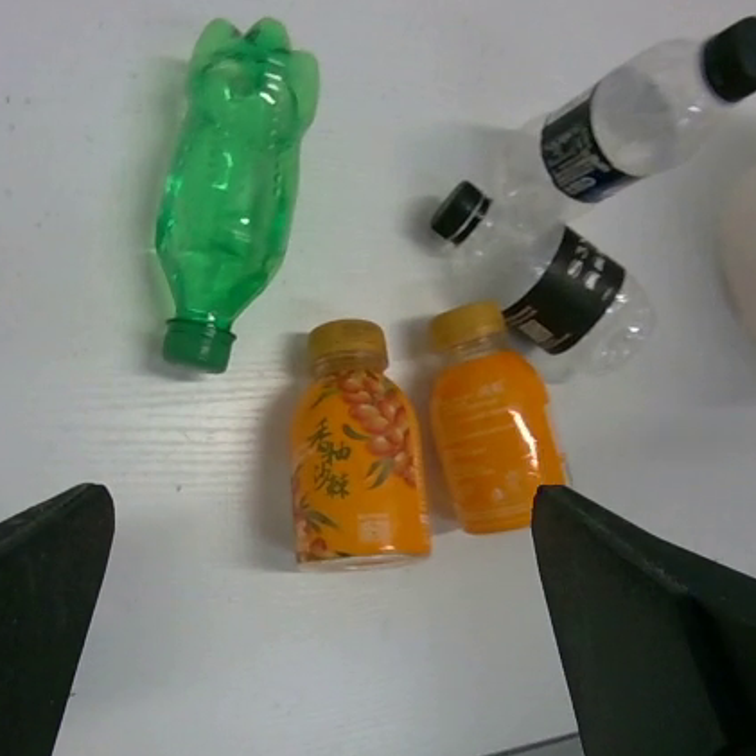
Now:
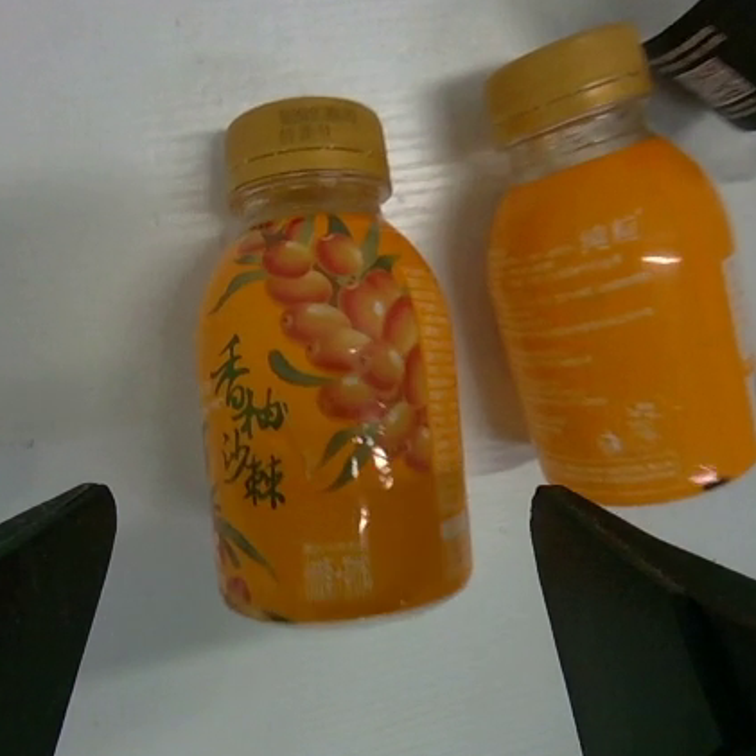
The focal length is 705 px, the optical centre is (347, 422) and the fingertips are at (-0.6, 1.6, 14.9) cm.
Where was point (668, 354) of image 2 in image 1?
[522, 447]
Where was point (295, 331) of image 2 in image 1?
[355, 415]
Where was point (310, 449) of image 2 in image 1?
[362, 469]
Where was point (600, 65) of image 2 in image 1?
[483, 317]
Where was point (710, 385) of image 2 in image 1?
[543, 464]
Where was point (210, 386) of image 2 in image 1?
[306, 445]
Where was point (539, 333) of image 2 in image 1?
[459, 438]
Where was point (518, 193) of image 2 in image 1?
[445, 372]
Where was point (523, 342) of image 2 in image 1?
[450, 445]
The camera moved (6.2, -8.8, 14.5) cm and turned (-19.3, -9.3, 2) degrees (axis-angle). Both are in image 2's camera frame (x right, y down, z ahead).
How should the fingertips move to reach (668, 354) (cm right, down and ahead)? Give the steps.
Match in image 1: (522, 447)
Lens distortion: small
Corrected for the turn = (522, 447) rotated by (19.3, 9.3, -2) degrees = (660, 187)
Parallax in y = 187 - 354 = -167 px
Pixels from centre = 187 - 422 = -235 px
Depth = (focal length * move down - pixels from centre * move ahead) / parallax = (705 * (-8.8) - (-235) * 14.5) / (-167) = (-6204 - (-3407.5)) / (-167) = -2796.5 / (-167) = 16.7 cm
Right of the camera = (x - centre x) * depth / focal length = (668 - 347) * 16.7 / 705 = 7.6 cm
Down from the camera = (y - centre y) * depth / focal length = (354 - 422) * 16.7 / 705 = -1.6 cm
Offset = (right, down, depth) - fingertips = (7.6, -1.6, 16.7) - (-0.6, 1.6, 14.9) = (8.2, -3.2, 1.8) cm
Between the fingers? no
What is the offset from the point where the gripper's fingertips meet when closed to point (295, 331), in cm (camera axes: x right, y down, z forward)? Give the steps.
Match in image 1: (355, 415)
Lens distortion: small
Corrected for the turn = (355, 415) rotated by (19.3, 9.3, -2) degrees = (471, 162)
Parallax in x = 471 - 295 = 176 px
Pixels from centre = 471 - 347 = 124 px
Depth = (focal length * move right - pixels from centre * move ahead) / parallax = (705 * 6.2 - 124 * 14.5) / 176 = (4371 - 1798) / 176 = 2573 / 176 = 14.6 cm
Right of the camera = (x - centre x) * depth / focal length = (295 - 347) * 14.6 / 705 = -1.1 cm
Down from the camera = (y - centre y) * depth / focal length = (331 - 422) * 14.6 / 705 = -1.9 cm
Offset = (right, down, depth) - fingertips = (-1.1, -1.9, 14.6) - (-0.6, 1.6, 14.9) = (-0.5, -3.5, -0.3) cm
Between the fingers? no
